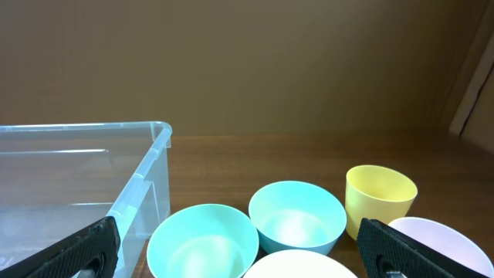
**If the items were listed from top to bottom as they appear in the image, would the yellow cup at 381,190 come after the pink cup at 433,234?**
no

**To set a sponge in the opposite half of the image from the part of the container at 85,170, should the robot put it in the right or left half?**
right

